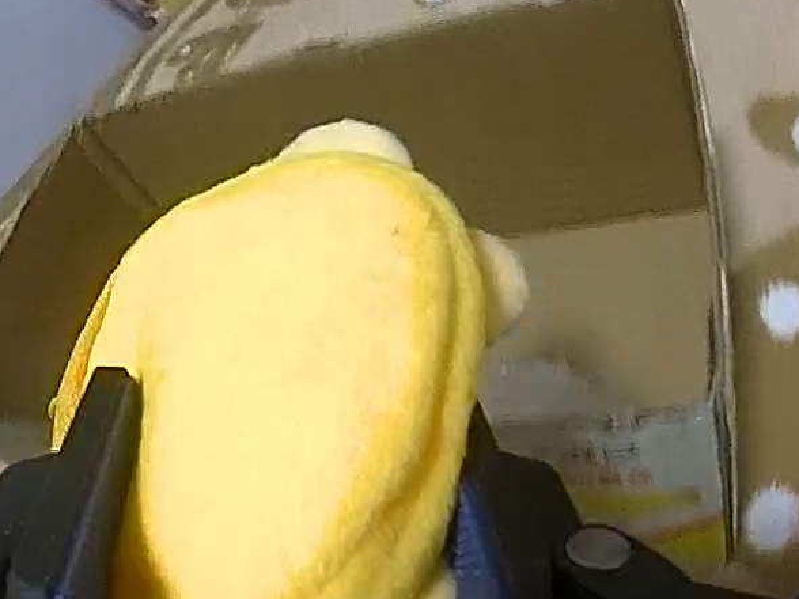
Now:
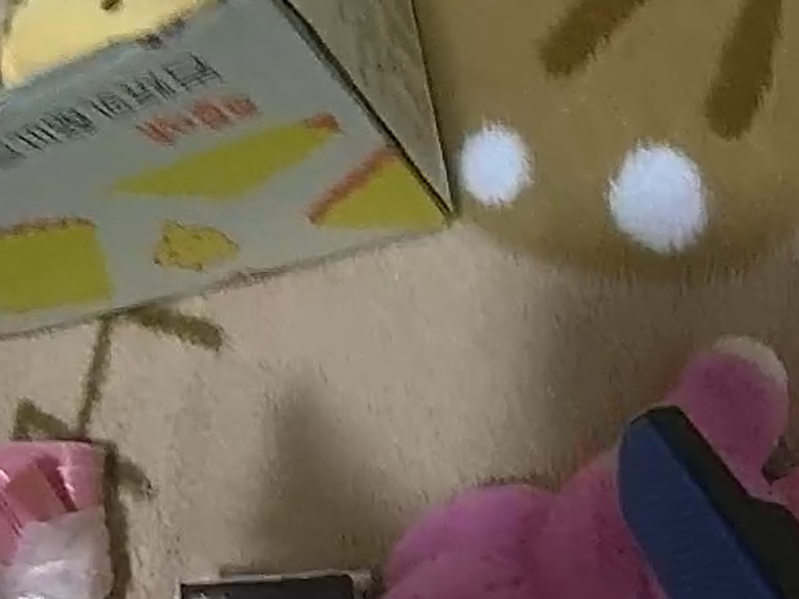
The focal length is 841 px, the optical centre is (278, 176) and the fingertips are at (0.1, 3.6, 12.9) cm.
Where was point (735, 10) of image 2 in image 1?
out of view
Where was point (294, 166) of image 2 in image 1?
[642, 515]
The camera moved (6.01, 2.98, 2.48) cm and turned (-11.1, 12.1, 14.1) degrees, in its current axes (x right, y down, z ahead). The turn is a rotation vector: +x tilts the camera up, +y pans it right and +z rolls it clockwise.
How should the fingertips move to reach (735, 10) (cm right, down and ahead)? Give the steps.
Match in image 1: out of view, so can't triangulate
Depth ≈ 20.6 cm
Right of the camera ≈ 12.7 cm
Down from the camera ≈ -4.6 cm
Offset = (right, down, depth) - fingertips = (12.7, -4.6, 20.6) - (0.1, 3.6, 12.9) = (12.6, -8.2, 7.7) cm
Would closing now pinch that exact spot? no
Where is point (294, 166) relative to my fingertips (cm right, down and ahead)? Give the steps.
Match in image 1: (642, 515)
Lens distortion: too large to triangulate
Depth ≈ 18.6 cm
Right of the camera = (x - centre x) * depth / focal length = (294 - 278) * 18.6 / 841 = 0.4 cm
Down from the camera = (y - centre y) * depth / focal length = (166 - 176) * 18.6 / 841 = -0.2 cm
Offset = (right, down, depth) - fingertips = (0.4, -0.2, 18.6) - (0.1, 3.6, 12.9) = (0.3, -3.8, 5.7) cm
Would closing now pinch that exact spot? no
